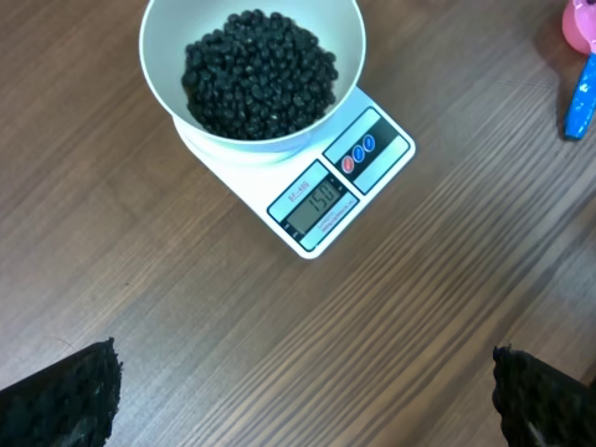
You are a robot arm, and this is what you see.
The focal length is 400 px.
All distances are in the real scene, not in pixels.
Measured point to point, the point at (510, 319) and the point at (63, 391) are 37.7 cm apart.
The camera's distance to the point at (510, 319) comes out to 36.2 cm.
The range from the camera to the point at (486, 169) is 38.6 cm.
The point at (581, 308) is at a depth of 36.3 cm.
